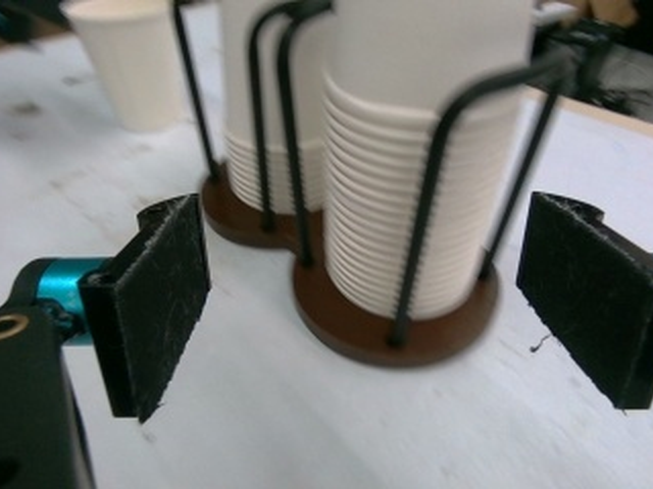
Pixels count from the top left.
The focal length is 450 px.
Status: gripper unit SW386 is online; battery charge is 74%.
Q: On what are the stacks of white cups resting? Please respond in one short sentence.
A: The stacks of white cups are resting on the brown base of a holder with black rods.
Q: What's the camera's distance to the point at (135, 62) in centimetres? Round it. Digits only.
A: 33
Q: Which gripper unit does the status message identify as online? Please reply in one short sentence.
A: The status message identifies gripper unit SW386 as online.
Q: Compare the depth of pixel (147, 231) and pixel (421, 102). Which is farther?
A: pixel (421, 102)
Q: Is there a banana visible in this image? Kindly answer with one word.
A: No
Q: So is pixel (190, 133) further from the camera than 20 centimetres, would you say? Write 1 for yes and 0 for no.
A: 1
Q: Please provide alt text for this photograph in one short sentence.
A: A robotic gripper with black pads approaches a holder containing stacked white cups on a white table.
